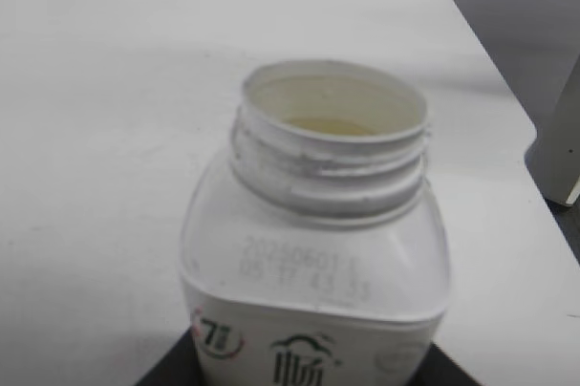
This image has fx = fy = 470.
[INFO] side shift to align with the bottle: right 0.2 in
